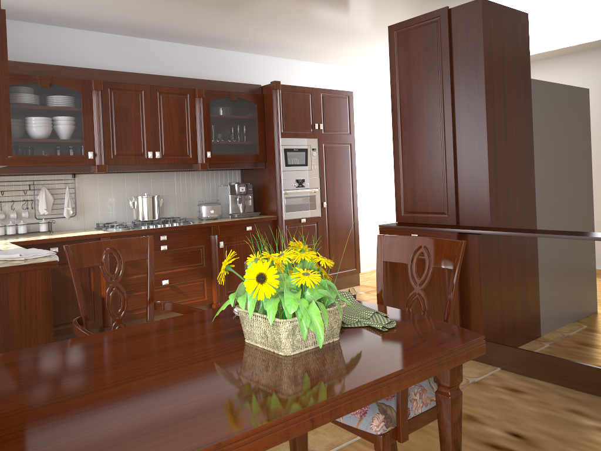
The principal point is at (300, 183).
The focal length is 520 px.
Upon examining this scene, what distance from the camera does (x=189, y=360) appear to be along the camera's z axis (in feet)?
3.70

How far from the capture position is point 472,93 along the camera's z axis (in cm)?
322

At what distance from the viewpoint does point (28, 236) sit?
3.73 metres

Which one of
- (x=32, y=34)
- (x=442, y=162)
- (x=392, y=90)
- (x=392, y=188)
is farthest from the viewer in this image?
(x=392, y=188)

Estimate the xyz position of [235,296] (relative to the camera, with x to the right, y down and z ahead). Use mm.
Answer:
(-154, 269, 1236)

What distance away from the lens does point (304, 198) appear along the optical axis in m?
4.97

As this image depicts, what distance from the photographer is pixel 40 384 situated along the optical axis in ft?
3.38

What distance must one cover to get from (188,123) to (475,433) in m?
3.13

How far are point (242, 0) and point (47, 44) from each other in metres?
1.63

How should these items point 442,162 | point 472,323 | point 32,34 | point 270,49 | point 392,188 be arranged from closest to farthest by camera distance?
point 472,323
point 442,162
point 32,34
point 270,49
point 392,188

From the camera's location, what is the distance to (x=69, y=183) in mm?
4147

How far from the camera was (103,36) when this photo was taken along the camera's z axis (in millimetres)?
4372

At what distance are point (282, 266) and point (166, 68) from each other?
393cm

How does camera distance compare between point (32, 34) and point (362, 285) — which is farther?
point (362, 285)

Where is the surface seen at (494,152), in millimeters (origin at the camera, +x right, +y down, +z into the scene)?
(1196, -191, 3198)

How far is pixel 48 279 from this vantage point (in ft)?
7.83

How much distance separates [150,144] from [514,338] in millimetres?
2984

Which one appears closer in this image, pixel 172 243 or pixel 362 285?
pixel 172 243

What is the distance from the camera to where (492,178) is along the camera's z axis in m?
3.18

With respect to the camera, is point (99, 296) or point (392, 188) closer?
point (99, 296)

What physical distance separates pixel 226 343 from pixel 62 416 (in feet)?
1.38

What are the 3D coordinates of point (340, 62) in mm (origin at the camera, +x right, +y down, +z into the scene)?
(450, -1380, 5898)

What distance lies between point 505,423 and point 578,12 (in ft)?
11.6
